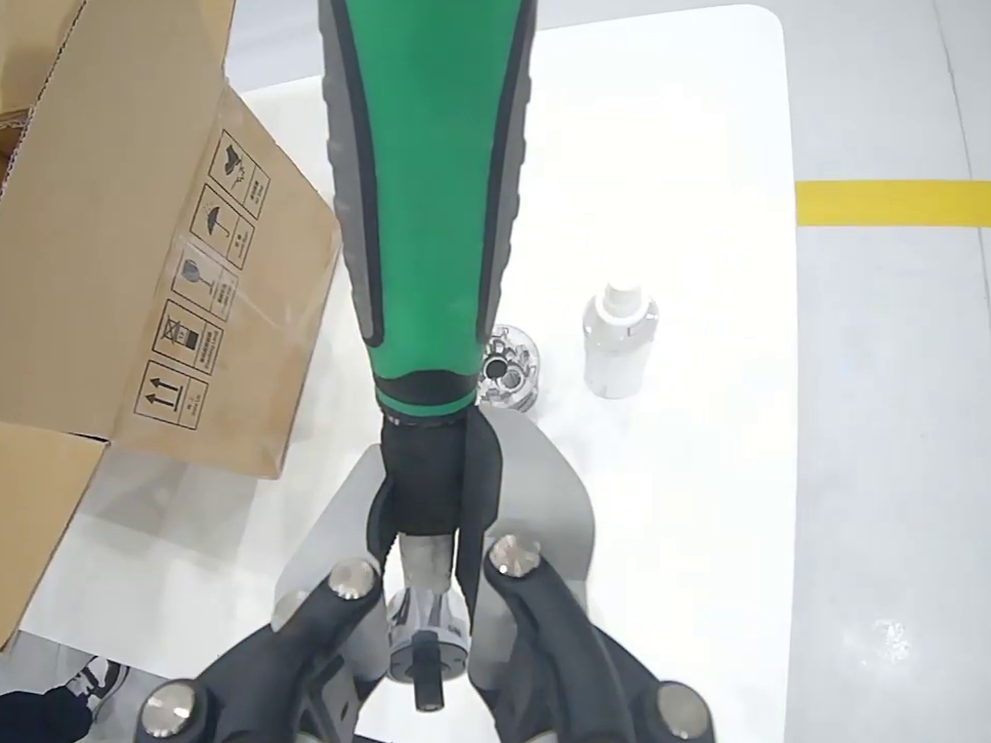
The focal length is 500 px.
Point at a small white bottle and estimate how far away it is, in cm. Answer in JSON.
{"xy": [620, 321], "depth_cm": 25.0}
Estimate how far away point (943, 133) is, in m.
0.907
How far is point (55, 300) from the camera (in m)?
0.208
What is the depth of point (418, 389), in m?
0.094
